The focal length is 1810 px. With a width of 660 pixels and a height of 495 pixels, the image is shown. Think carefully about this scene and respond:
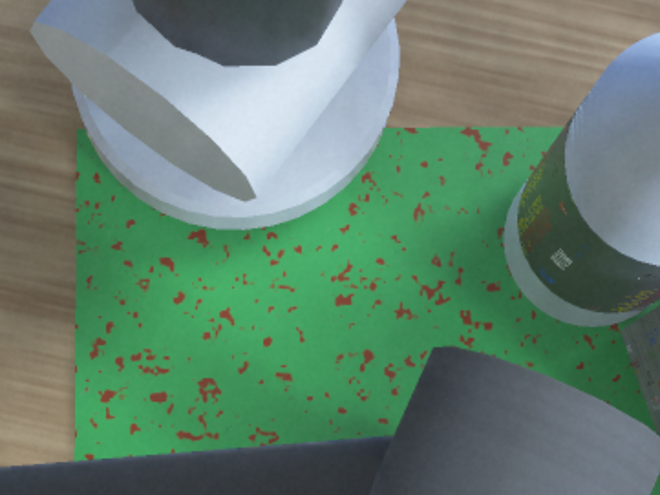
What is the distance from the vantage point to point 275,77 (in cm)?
64.9

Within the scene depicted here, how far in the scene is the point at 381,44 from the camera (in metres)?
0.768

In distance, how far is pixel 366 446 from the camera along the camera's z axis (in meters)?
0.415

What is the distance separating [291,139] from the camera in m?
0.675

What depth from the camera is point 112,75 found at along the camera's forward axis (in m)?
0.656

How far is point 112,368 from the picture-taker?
77.3 cm

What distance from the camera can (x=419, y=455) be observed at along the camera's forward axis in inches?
15.27

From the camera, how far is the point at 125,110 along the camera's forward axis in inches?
27.50
